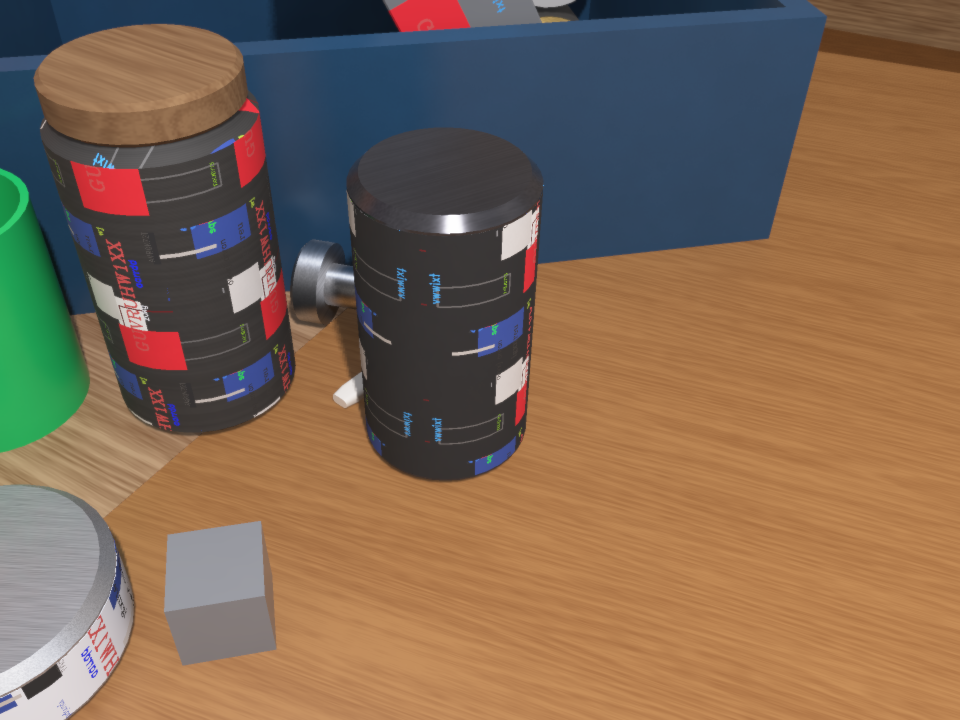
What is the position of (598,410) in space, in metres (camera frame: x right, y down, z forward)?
(0.051, 0.022, 0.404)

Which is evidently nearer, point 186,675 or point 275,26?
point 186,675

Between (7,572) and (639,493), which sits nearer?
(7,572)

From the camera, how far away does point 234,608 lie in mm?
295

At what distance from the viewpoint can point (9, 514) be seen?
31.0cm

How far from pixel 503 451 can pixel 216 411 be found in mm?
115

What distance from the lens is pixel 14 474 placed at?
14.55 inches

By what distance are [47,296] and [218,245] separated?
8.4 centimetres

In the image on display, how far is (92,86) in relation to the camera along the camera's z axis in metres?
0.301

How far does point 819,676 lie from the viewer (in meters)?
0.311

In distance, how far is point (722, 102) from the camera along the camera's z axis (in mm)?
445

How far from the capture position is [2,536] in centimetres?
30.3

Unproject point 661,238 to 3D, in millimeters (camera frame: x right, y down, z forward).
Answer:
(94, -63, 491)

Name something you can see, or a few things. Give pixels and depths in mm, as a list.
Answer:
- can (445, 297): 308 mm

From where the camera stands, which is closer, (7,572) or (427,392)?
(7,572)

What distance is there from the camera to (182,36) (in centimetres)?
33.2

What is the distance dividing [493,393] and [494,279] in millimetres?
52

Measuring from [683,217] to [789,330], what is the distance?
0.082 meters
